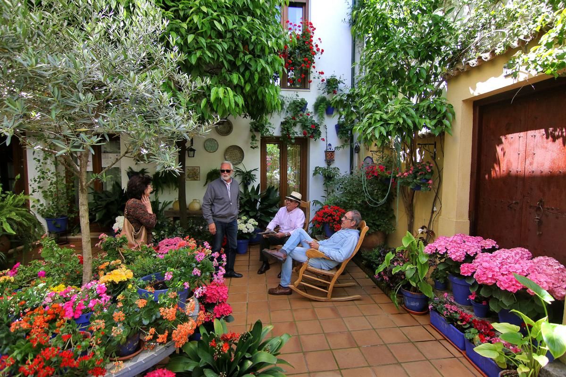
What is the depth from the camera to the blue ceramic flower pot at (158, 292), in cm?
193.6
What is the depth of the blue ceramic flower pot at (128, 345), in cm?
149.7
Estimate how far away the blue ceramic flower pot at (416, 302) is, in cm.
302.1
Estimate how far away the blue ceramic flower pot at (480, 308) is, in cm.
249.4
